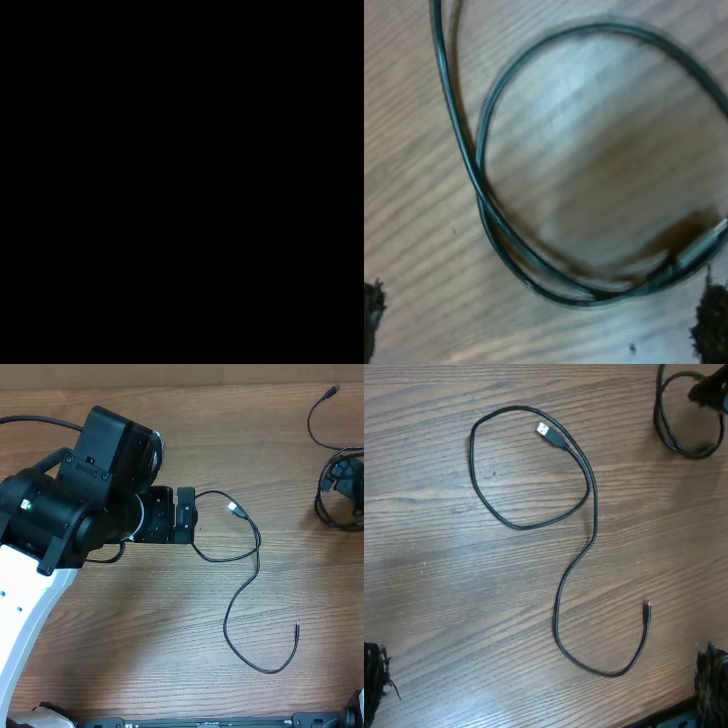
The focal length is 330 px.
**Question:** If the jaws kept going straight ahead, would they pass within 2 inches of the silvery plug near (545, 431)? Answer yes or no.
**Answer:** Yes.

**Question:** Along the approach axis only, how far from the fingertips to the silvery plug near (545, 431)?
**Answer:** 14.4 inches.

